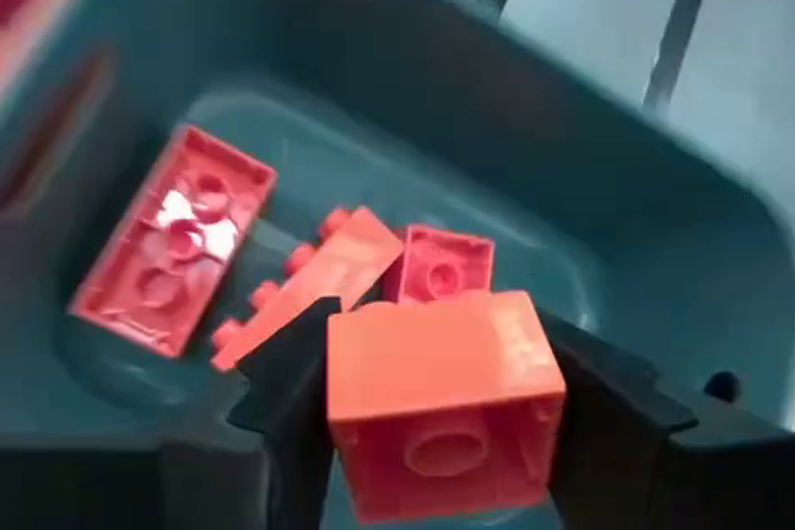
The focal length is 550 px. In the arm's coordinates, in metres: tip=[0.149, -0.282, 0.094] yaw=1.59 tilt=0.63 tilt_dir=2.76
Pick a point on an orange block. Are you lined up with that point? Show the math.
Orange block: at (444, 395)
Where the gripper would land if lowered vertically: (435, 324)
Offset right in the picture ≈ -0.011 m
Offset up in the picture ≈ -0.011 m
Picture right, in the arm's axes = (cos(yaw), sin(yaw)) = (cos(1.59), sin(1.59)) = (-0.019, 1.000)
Picture up, in the arm's axes = (-sin(yaw), cos(yaw)) = (-1.000, -0.019)
Move = offset right × picture right + offset up × picture up = -0.011 × (-0.019, 1.000) + (-0.011) × (-1.000, -0.019) = (0.011, -0.011) m
Goal = tip + move = (0.149, -0.282) + (0.011, -0.011) = (0.160, -0.293) m
Distance to move = √(0.011² + (-0.011)²) = 0.016 m
Lined up (within 0.02 m)? 0.016 < 0.02, so yes
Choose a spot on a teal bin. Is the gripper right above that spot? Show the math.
Teal bin: at (643, 211)
Where the gripper would land if lowered vertically: (435, 324)
Offset right in the picture ≈ 0.112 m
Offset up in the picture ≈ 0.047 m
Picture right, in the arm's axes = (cos(yaw), sin(yaw)) = (cos(1.59), sin(1.59)) = (-0.019, 1.000)
Picture up, in the arm's axes = (-sin(yaw), cos(yaw)) = (-1.000, -0.019)
Move = offset right × picture right + offset up × picture up = 0.112 × (-0.019, 1.000) + 0.047 × (-1.000, -0.019) = (-0.049, 0.111) m
Goal = tip + move = (0.149, -0.282) + (-0.049, 0.111) = (0.100, -0.171) m
Distance to move = √((-0.049)² + 0.111²) = 0.121 m
Lined up (within 0.02 m)? 0.121 ≥ 0.02, so no
